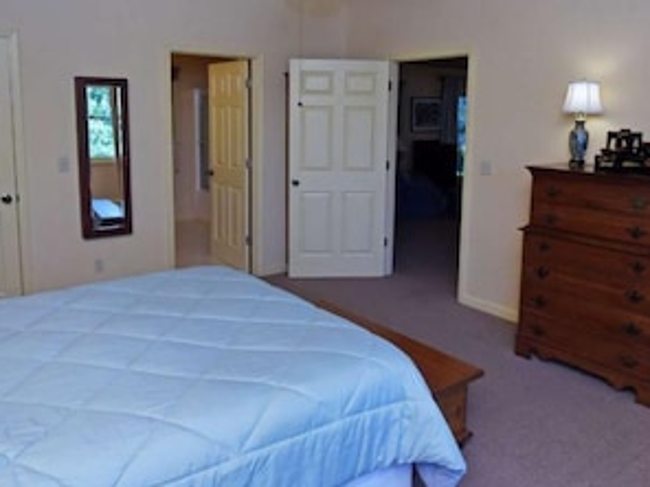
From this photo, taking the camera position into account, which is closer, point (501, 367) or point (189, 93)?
point (501, 367)

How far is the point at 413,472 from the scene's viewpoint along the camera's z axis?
2.56 meters

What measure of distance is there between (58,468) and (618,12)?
3.71 metres

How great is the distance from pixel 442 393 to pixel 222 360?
97cm

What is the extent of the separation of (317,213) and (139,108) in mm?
1755

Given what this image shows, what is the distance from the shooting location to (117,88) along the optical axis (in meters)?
4.63

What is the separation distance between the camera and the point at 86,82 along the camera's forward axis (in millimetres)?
4496

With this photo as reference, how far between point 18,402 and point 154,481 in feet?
1.68

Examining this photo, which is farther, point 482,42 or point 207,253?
point 207,253

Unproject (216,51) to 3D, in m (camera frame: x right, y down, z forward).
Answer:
(-0.91, -1.63, 5.02)

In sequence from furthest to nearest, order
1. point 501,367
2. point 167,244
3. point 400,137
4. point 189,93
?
point 400,137 > point 189,93 > point 167,244 > point 501,367

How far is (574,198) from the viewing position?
137 inches

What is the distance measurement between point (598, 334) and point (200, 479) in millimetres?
2568

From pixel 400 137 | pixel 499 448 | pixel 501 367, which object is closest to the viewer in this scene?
pixel 499 448

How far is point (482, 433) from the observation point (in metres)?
3.02

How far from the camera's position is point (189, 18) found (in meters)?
4.83

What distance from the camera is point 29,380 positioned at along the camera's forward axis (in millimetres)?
1963

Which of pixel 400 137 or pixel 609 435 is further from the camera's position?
pixel 400 137

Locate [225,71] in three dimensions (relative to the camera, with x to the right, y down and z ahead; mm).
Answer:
(-933, -1630, 5624)

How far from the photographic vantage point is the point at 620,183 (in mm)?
3247

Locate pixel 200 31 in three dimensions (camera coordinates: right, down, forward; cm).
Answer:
(-102, -175, 491)

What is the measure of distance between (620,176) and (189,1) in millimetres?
3497

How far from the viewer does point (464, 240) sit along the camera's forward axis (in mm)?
4819
